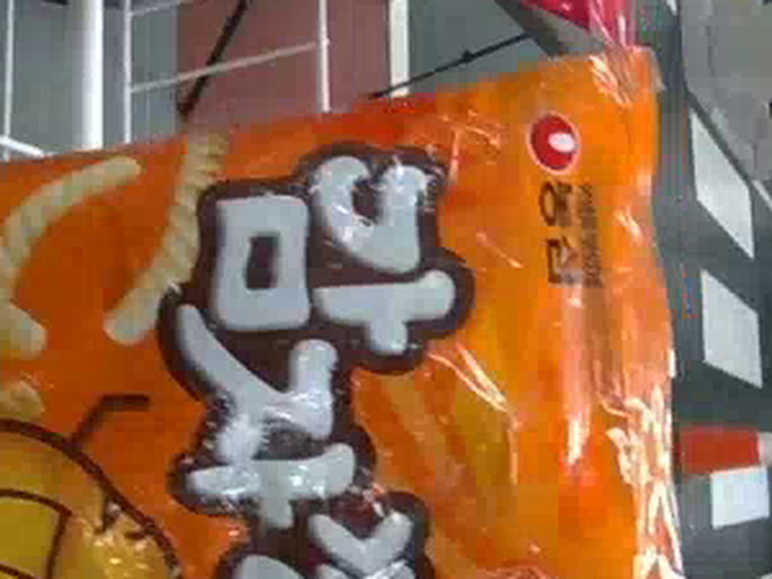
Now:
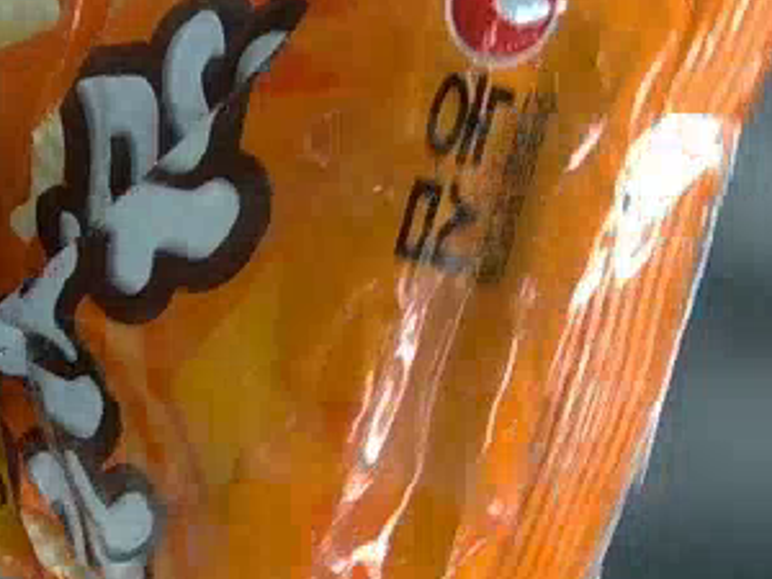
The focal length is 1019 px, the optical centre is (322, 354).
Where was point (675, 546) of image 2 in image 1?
out of view
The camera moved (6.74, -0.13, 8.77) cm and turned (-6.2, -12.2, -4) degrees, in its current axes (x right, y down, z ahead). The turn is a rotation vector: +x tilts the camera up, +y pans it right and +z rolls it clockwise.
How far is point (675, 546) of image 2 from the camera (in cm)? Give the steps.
Match in image 1: out of view, so can't triangulate
Depth ≈ 261.6 cm
